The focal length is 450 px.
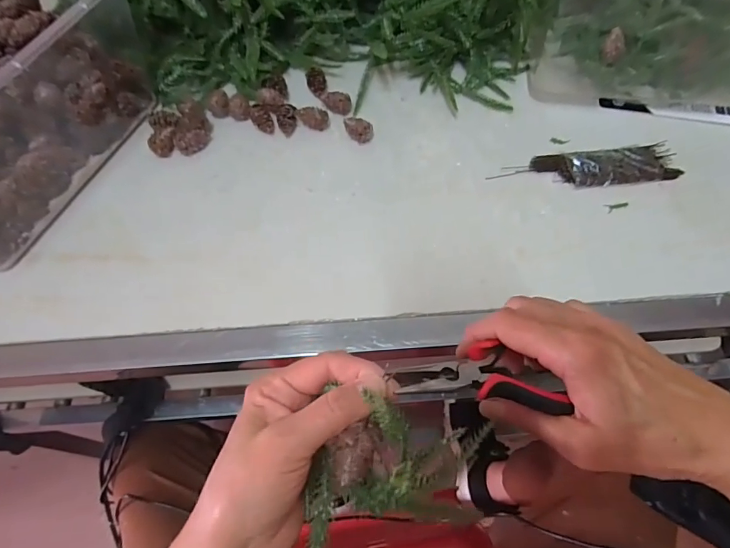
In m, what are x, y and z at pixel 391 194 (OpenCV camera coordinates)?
(0.027, -0.082, 0.463)

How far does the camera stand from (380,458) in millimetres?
231

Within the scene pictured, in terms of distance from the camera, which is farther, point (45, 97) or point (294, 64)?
point (294, 64)

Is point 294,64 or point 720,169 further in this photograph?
point 294,64

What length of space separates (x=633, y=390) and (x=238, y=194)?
1.251 feet

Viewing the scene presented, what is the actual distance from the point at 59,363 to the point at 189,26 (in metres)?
0.376

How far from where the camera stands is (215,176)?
0.471 meters

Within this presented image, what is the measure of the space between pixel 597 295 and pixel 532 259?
66 millimetres

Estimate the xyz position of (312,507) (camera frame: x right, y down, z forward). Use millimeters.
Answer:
(-29, 129, 250)

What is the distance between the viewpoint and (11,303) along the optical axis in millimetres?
404

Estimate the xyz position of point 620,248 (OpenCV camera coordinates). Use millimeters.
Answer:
(248, -25, 436)

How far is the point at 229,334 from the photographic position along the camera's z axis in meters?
0.394

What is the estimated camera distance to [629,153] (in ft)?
1.533

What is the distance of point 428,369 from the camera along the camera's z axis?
242mm

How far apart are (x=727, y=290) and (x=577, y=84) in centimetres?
27.5

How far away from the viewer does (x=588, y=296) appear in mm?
413

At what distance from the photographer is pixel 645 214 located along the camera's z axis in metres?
0.450

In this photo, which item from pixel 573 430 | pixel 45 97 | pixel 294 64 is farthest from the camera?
pixel 294 64

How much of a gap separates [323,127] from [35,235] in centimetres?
30.2

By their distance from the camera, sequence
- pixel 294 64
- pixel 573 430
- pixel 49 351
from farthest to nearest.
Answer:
pixel 294 64
pixel 49 351
pixel 573 430

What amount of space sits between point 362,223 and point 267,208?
0.319 feet

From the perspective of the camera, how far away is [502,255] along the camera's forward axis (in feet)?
1.393
